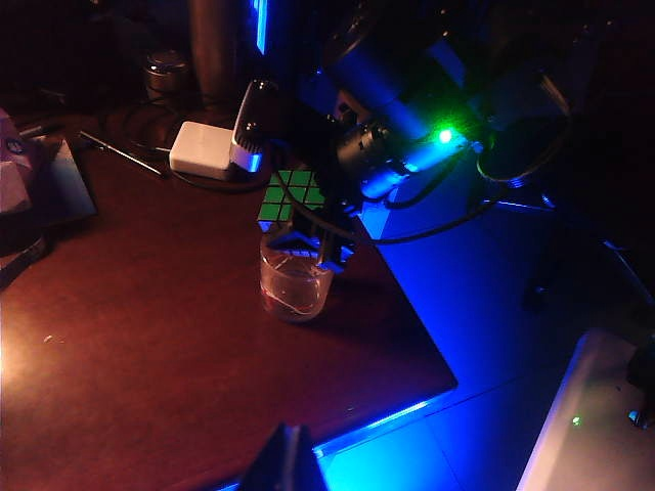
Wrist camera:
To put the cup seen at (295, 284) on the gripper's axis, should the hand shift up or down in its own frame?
down
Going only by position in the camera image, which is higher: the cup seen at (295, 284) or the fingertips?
the cup seen at (295, 284)
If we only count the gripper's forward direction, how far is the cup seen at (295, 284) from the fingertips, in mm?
319 mm
